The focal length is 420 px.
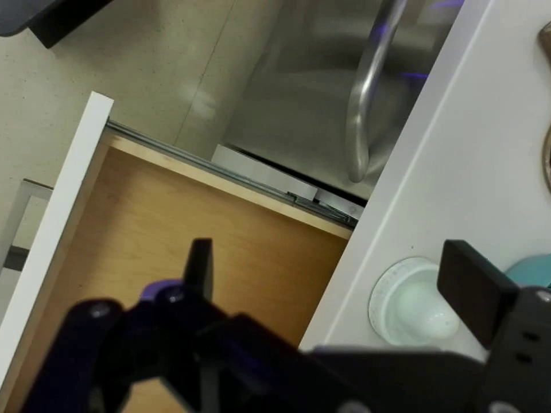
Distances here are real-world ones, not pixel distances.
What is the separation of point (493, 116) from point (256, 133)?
0.555 m

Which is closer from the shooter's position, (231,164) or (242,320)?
(242,320)

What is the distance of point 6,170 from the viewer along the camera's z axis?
111.8cm

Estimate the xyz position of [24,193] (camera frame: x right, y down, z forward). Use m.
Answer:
(-0.255, -0.014, 0.412)

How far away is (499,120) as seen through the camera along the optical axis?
0.479 meters

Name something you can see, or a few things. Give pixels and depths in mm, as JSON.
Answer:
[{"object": "steel appliance handle", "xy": [363, 97], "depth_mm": 509}]

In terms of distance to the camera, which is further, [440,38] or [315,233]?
[315,233]

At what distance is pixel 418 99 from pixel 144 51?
91.8cm

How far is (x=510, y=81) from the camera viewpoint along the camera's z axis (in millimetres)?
471

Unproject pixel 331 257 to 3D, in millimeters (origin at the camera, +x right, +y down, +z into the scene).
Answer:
(83, 77, 645)

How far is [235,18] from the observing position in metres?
1.221

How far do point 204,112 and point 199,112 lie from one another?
16 mm

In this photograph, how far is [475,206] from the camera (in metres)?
0.499

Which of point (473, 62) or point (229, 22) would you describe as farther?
point (229, 22)

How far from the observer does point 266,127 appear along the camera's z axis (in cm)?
89.7

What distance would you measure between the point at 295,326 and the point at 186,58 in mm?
873

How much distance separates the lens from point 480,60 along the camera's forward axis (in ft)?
1.473

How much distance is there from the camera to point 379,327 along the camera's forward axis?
46.5 cm
